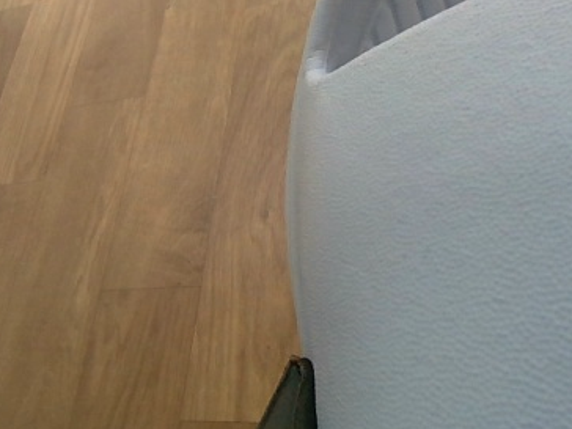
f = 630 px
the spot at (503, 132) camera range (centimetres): 6.4
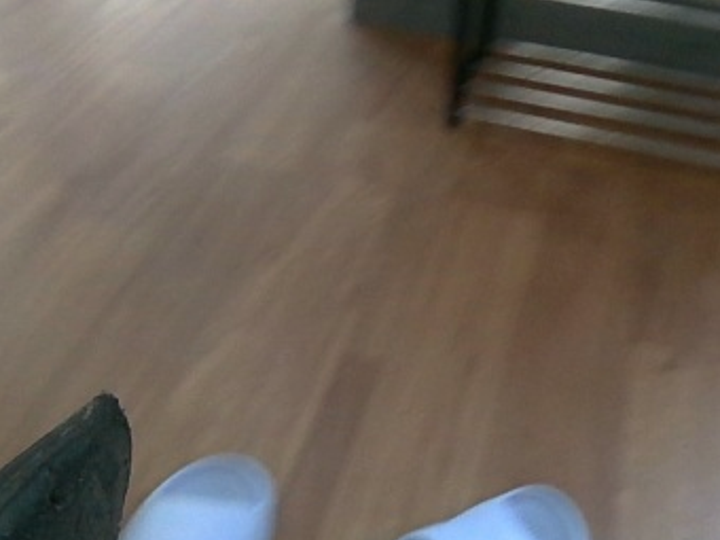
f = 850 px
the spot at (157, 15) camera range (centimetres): 124.2
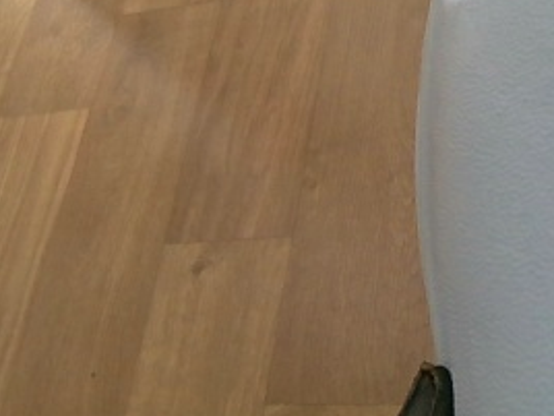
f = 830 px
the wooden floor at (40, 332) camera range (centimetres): 67.1
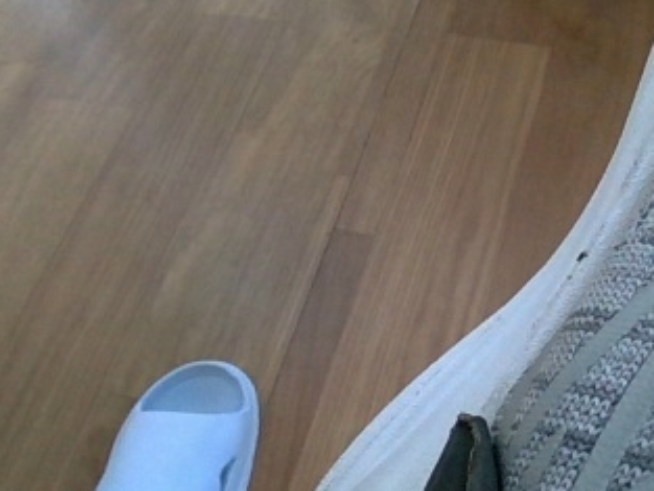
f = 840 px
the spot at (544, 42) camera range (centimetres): 78.6
